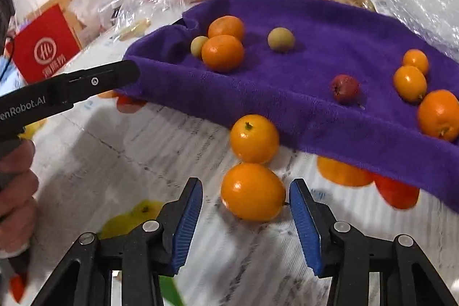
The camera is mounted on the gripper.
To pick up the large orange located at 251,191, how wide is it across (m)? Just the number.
0.035

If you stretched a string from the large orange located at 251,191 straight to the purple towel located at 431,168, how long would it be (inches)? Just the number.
4.7

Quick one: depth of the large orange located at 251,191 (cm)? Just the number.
11.1

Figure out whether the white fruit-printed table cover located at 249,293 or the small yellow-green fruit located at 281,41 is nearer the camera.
white fruit-printed table cover

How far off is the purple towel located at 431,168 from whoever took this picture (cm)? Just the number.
10.7

